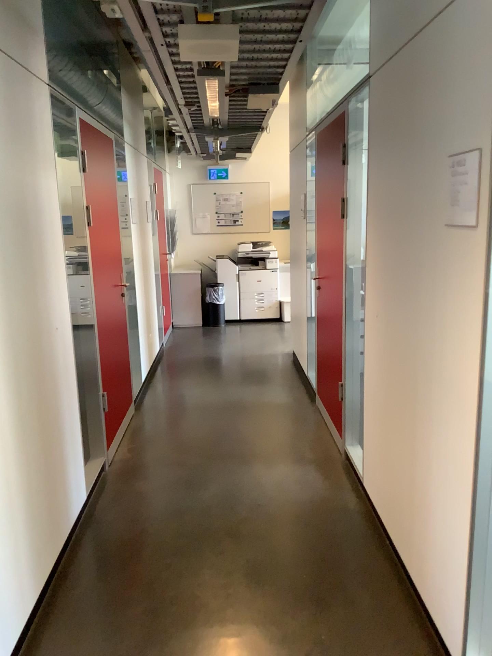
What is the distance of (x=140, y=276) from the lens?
491 cm

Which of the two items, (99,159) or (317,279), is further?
(317,279)

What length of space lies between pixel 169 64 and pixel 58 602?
273 centimetres

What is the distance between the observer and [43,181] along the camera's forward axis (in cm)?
231

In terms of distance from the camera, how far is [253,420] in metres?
4.13

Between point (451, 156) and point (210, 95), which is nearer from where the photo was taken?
point (451, 156)

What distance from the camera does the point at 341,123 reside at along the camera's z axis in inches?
124

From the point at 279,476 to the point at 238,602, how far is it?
1.08 metres

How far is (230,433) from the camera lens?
390 cm

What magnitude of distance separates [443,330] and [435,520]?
66 centimetres

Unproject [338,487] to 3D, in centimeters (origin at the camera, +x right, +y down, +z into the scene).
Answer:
(53, 94, 309)

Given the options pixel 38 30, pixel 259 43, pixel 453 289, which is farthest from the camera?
pixel 259 43

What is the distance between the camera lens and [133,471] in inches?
132

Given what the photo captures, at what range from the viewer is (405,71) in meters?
2.04

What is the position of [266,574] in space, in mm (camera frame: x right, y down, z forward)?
(94, 1104, 2367)

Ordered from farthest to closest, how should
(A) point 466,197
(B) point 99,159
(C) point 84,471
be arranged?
(B) point 99,159 > (C) point 84,471 > (A) point 466,197

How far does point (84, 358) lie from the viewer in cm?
309

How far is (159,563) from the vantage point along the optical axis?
246 cm

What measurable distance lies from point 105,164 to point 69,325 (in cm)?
142

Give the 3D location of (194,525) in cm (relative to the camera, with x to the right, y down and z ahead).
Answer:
(-25, 104, 276)

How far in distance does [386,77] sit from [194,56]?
0.88m

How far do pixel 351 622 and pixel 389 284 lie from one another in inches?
53.5
